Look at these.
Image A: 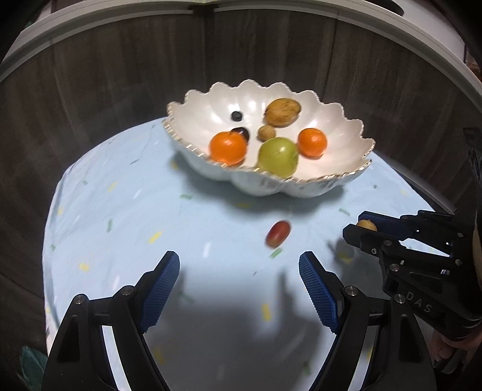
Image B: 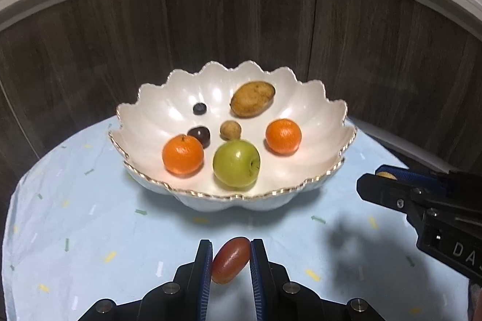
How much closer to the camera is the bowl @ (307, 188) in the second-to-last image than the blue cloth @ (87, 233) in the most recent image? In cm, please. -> 5.5 cm
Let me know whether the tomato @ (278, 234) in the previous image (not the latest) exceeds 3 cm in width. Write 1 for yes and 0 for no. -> 0
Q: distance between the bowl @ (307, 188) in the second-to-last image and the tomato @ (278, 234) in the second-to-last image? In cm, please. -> roughly 4.9 cm
